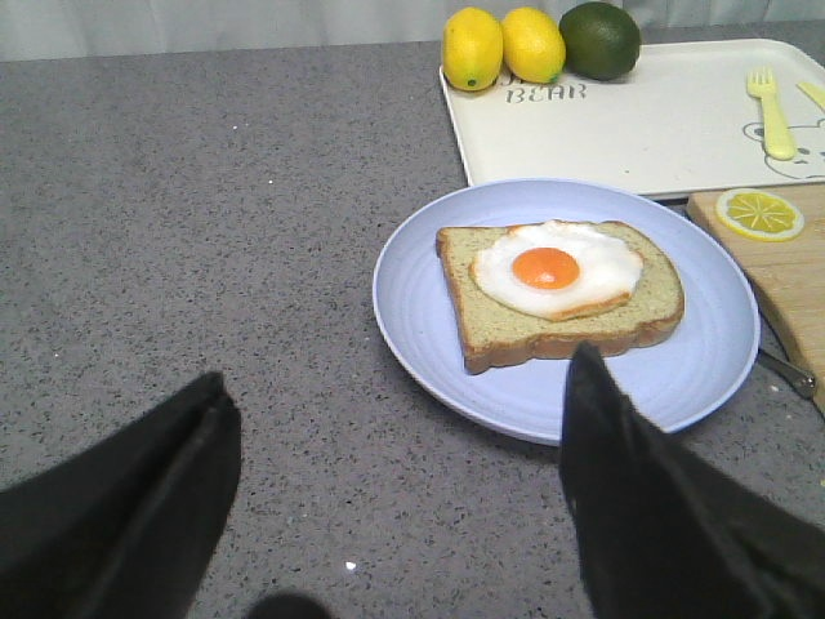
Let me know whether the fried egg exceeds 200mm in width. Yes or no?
No.
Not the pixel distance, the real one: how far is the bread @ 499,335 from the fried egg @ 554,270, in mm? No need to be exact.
56mm.
